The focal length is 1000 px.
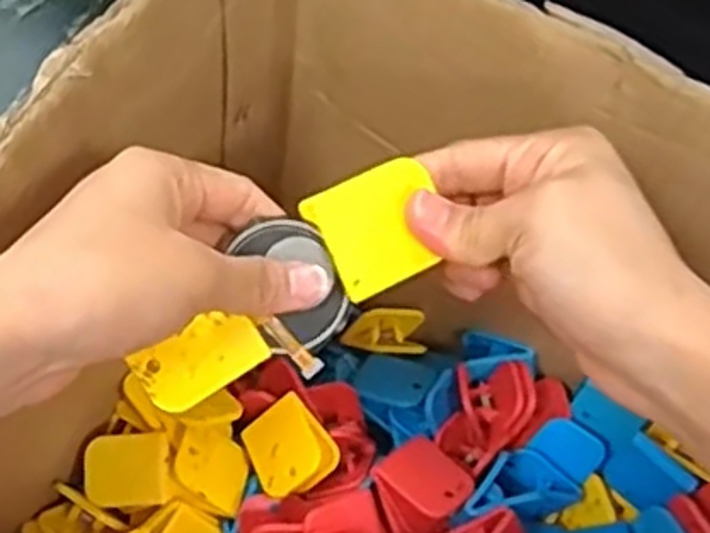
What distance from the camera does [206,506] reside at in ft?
1.596

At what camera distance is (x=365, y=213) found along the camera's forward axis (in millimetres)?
342

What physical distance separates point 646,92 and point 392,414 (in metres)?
0.229

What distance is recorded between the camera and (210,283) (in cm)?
29.8

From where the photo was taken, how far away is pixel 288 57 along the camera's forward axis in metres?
0.465

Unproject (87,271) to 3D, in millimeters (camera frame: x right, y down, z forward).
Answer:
(-72, 1, 265)

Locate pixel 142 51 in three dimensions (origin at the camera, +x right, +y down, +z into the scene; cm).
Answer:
(-7.9, -8.0, 37.0)

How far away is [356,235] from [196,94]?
127 mm

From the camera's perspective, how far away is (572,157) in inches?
12.88

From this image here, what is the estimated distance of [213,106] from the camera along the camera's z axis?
0.446 meters

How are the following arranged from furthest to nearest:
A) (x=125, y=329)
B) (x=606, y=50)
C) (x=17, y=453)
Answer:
(x=17, y=453)
(x=606, y=50)
(x=125, y=329)

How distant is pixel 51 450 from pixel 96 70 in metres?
0.201

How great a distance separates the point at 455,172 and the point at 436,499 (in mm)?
198

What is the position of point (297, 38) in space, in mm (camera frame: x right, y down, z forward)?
(-26, -101, 447)

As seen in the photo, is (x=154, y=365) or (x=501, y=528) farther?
(x=501, y=528)

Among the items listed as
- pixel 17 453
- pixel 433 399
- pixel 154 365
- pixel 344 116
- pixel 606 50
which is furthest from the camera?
pixel 433 399

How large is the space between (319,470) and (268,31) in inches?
8.25

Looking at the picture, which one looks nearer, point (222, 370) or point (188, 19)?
point (222, 370)

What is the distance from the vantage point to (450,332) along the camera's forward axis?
1.901 feet

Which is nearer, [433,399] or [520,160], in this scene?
[520,160]

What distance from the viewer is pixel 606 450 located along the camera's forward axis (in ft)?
1.737

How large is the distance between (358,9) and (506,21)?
65 millimetres

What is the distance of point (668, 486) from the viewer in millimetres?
496
